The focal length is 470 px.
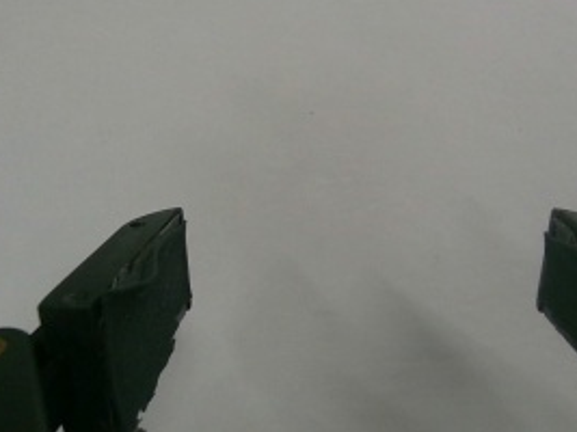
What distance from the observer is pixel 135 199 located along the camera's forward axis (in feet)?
0.456

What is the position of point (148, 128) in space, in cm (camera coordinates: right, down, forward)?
(-4.4, -2.8, 15.1)

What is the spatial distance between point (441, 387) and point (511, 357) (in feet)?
0.072

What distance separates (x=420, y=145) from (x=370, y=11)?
2.66 inches

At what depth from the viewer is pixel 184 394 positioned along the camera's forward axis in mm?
114

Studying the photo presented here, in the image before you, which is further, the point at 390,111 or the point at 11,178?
the point at 390,111

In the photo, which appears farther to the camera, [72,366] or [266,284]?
[266,284]

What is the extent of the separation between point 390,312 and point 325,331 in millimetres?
19

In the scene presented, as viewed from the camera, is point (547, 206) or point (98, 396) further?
point (547, 206)

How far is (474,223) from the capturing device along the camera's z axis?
14.2 centimetres

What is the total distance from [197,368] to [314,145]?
0.249 feet

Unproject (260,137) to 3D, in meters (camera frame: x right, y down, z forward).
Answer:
(-0.009, -0.025, 0.152)

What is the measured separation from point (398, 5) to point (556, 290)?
0.480ft

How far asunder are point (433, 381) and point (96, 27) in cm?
16.0

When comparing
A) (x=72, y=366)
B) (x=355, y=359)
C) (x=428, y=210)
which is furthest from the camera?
(x=428, y=210)

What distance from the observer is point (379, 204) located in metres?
0.143

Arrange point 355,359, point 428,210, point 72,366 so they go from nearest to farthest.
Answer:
point 72,366 → point 355,359 → point 428,210

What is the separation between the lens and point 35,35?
0.166 m

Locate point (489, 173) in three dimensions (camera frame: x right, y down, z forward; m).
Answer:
(0.067, -0.014, 0.152)

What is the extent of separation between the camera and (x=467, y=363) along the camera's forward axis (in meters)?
0.121

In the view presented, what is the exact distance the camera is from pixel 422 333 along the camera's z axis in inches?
4.90

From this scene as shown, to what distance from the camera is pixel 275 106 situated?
6.24 inches

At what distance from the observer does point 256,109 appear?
0.516 ft
